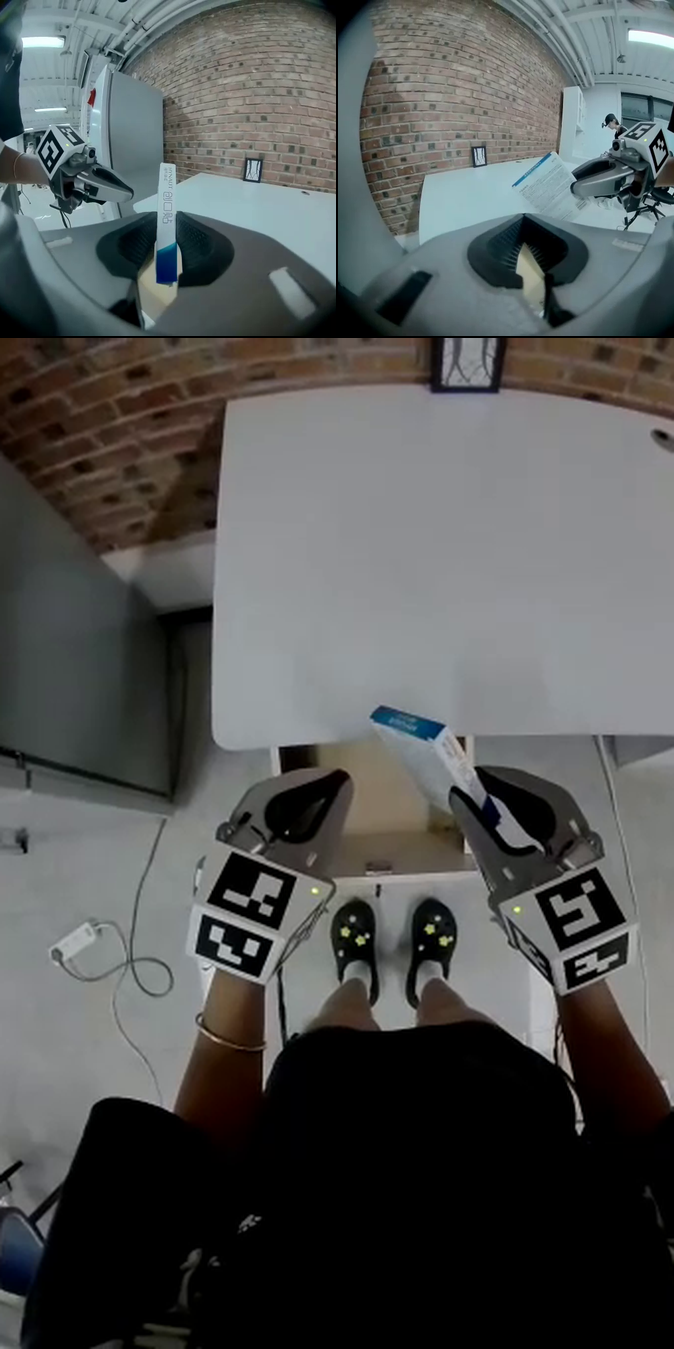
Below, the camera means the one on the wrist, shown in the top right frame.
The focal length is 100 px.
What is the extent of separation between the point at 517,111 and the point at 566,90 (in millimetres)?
1155

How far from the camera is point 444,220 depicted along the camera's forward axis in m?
0.26

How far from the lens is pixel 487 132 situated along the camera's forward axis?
75.6 cm

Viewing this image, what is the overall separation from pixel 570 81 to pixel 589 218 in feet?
8.62

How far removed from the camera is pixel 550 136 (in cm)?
136.8

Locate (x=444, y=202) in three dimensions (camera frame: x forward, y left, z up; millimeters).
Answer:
(339, 230, -126)

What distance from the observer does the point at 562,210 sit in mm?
148

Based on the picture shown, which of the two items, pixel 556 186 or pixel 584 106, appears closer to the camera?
pixel 556 186

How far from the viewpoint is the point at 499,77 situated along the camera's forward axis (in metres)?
0.67

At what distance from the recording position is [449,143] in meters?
0.61

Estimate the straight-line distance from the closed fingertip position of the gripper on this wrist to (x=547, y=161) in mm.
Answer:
78

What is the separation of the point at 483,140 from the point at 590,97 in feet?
9.06

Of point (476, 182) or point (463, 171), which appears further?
point (463, 171)

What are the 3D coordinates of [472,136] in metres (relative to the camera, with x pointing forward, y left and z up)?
(0.694, 0.246, 0.222)

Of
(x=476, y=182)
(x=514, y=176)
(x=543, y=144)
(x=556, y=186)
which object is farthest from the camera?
(x=543, y=144)

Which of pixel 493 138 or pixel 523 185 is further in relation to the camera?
pixel 493 138

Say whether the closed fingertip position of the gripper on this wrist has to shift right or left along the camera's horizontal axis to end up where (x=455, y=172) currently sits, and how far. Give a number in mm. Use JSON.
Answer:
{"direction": "left", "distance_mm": 359}

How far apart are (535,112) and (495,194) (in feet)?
3.46

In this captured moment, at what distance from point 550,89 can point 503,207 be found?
1.61 metres

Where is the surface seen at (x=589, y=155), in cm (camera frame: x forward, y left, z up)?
(183.6, -195.3, 30.5)

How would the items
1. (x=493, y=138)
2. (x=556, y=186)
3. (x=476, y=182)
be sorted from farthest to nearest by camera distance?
1. (x=493, y=138)
2. (x=476, y=182)
3. (x=556, y=186)

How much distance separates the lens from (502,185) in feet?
1.63

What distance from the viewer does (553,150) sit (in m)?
1.51

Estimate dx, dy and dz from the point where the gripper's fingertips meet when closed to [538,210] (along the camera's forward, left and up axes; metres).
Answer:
(0.044, -0.027, -0.021)

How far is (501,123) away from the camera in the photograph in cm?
81.2

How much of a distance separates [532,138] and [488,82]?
721mm

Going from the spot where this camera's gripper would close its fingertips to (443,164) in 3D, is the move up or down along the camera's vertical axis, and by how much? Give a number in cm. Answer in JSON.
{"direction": "up", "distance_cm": 7.0}
